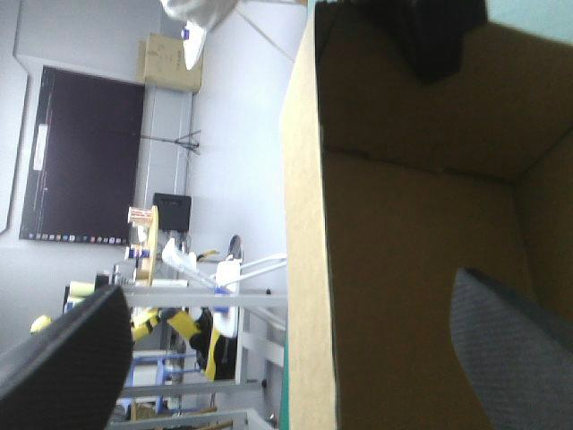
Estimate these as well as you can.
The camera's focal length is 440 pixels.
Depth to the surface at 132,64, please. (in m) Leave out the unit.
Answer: 4.86
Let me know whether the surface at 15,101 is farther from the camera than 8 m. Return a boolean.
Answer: False
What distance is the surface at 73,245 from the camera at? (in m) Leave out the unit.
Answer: 4.42
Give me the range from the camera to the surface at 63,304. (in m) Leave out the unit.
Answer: 4.29
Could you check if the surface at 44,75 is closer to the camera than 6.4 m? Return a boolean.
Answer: True
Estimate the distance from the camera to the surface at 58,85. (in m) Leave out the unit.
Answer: 4.58
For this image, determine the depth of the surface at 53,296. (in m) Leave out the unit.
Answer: 4.28
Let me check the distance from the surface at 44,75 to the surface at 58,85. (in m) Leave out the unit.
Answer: 0.16
